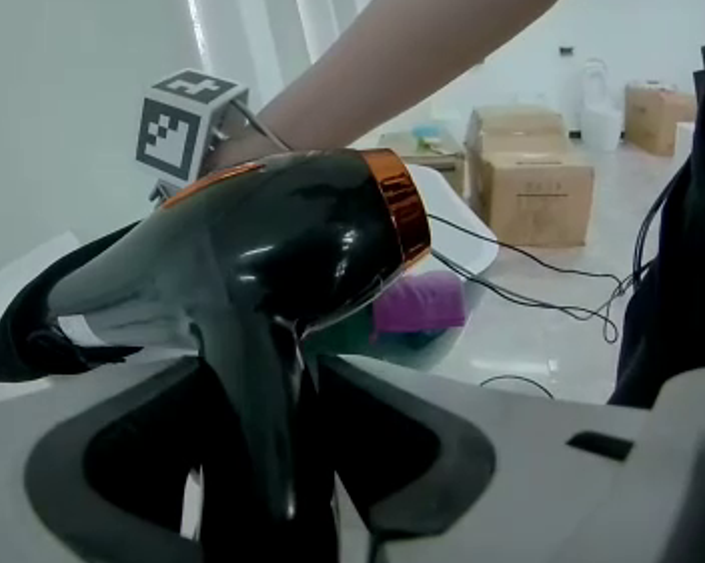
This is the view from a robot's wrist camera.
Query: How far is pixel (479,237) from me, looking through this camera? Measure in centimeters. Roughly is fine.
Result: About 69 centimeters
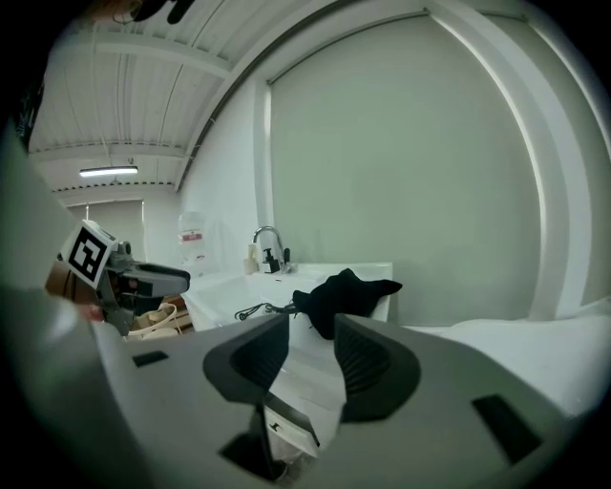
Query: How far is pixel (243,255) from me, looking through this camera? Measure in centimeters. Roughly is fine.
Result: About 111 centimeters
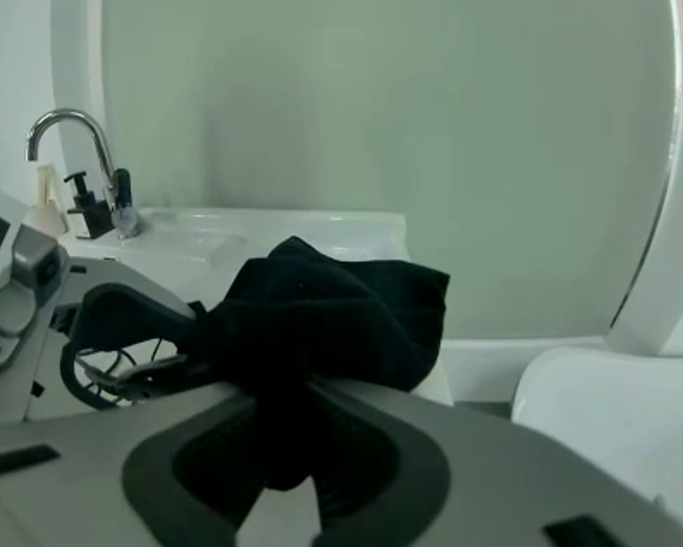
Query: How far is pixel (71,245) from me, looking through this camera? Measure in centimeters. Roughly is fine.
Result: About 37 centimeters
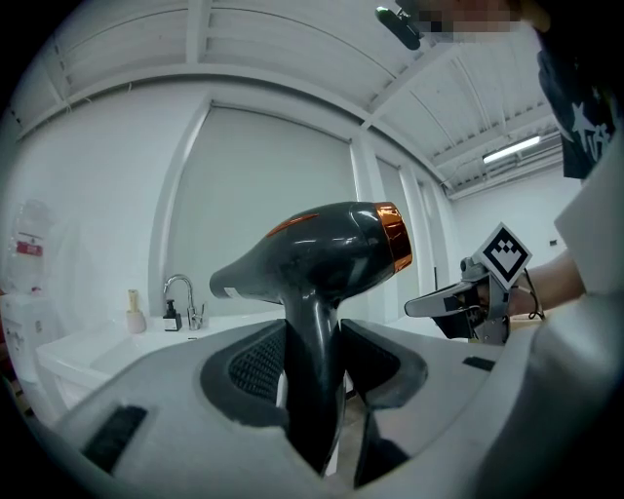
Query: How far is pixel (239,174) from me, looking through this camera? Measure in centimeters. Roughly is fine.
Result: About 95 centimeters
